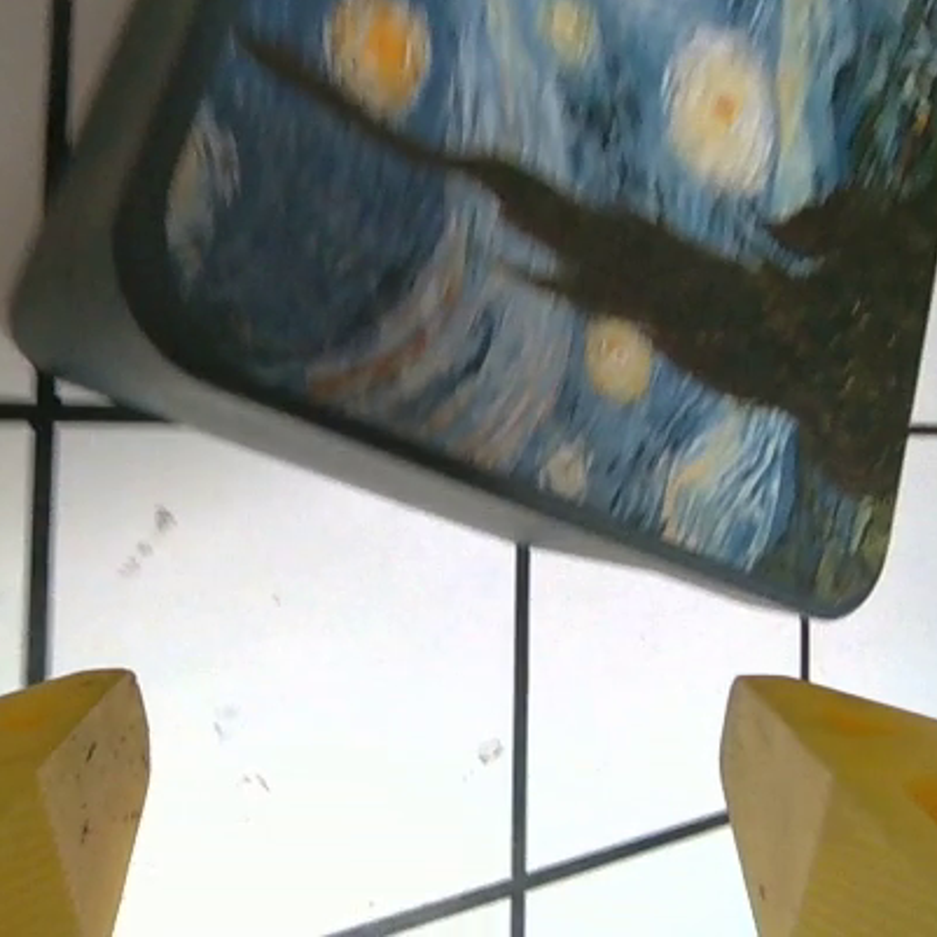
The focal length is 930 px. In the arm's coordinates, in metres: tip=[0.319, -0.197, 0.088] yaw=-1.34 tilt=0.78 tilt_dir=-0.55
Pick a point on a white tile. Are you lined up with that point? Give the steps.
White tile: pixel (314, 632)
Where the gripper would land if lowered vertically: (167, 601)
Error right in the image ≈ 0.028 m
Error up in the image ≈ -0.009 m
Image right, in the arm's axes = (cos(yaw), sin(yaw)) = (cos(-1.34), sin(-1.34)) = (0.229, -0.973)
Image up, in the arm's axes = (-sin(yaw), cos(yaw)) = (0.973, 0.229)
Move = error right × image right + error up × image up = 0.028 × (0.229, -0.973) + (-0.009) × (0.973, 0.229) = (-0.002, -0.029) m
Goal = tip + move = (0.319, -0.197) + (-0.002, -0.029) = (0.317, -0.226) m
Length of the move = √((-0.002)² + (-0.029)²) = 0.029 m
Lined up (within 0.02 m)? 0.029 ≥ 0.02, so no
